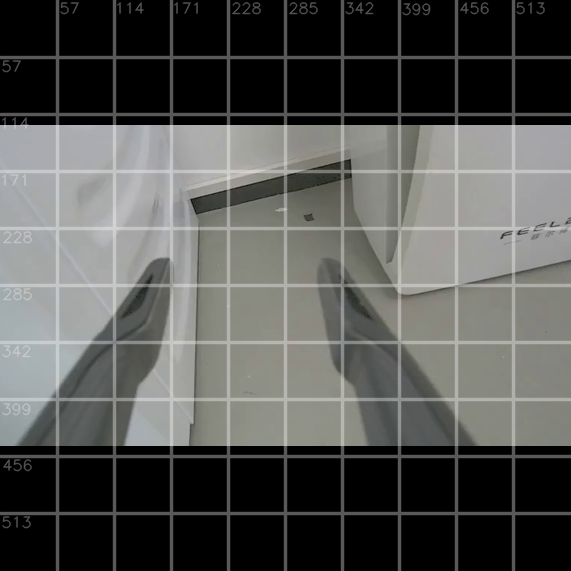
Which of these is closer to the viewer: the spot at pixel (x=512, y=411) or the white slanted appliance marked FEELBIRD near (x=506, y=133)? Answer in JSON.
{"value": "white slanted appliance marked FEELBIRD near (x=506, y=133)"}
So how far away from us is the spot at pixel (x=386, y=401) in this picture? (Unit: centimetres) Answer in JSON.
{"value_cm": 7.7}
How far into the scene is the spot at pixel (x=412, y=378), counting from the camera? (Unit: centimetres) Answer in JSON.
{"value_cm": 7.9}
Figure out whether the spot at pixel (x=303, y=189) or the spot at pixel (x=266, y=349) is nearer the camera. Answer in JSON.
{"value": "spot at pixel (x=266, y=349)"}
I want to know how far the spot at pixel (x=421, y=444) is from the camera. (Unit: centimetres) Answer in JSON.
{"value_cm": 6.9}
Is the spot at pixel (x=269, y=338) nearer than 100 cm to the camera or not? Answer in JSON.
{"value": true}
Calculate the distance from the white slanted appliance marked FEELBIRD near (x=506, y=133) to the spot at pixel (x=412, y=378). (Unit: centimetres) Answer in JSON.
{"value_cm": 36.1}
